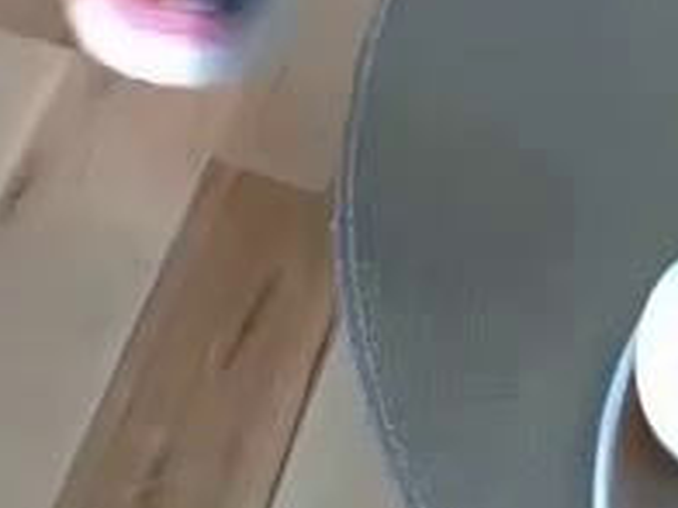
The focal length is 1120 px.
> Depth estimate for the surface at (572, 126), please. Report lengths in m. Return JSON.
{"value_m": 0.300}
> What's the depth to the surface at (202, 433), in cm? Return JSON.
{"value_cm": 25.3}
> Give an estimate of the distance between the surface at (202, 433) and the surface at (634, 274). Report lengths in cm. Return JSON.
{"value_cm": 11.1}
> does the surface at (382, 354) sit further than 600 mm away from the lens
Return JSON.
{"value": false}
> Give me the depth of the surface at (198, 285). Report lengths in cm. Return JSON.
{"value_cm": 27.2}
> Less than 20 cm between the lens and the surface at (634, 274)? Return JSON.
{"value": false}
